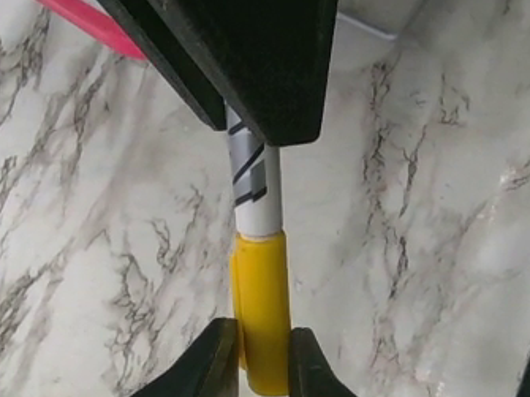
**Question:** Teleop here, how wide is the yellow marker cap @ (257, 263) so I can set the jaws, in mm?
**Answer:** Approx. 12mm

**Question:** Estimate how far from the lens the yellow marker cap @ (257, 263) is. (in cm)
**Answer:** Approx. 13.3cm

